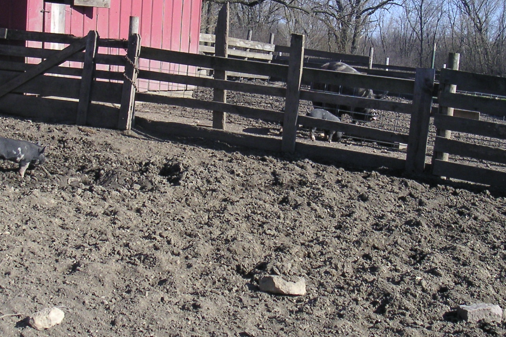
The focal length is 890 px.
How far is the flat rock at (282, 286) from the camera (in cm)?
481.5
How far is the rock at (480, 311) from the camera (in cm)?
446.3
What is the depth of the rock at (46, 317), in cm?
420.9
